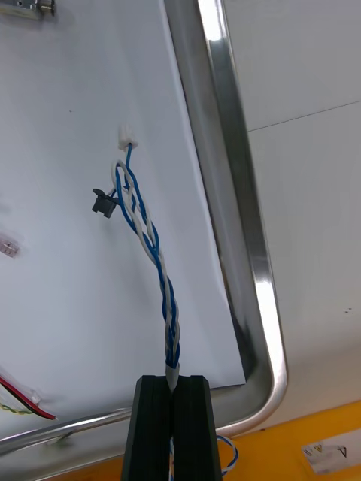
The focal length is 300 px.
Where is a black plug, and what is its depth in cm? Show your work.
Location: (103, 203)
Opposite edges: (98, 211), (106, 194)
Apparent span = sqrt((106 - 98)**2 + (211 - 194)**2) = 19 px
Real span ~ 1.1 cm
Depth = focal length * real span / apparent span = 300 * 1.1 / 19 = 17.4 cm
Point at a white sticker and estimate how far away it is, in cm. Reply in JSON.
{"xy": [338, 453], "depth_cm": 20.7}
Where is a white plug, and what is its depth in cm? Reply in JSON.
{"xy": [125, 134], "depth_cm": 16.5}
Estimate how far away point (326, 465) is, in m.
0.201
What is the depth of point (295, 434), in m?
0.227
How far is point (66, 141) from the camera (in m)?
0.162
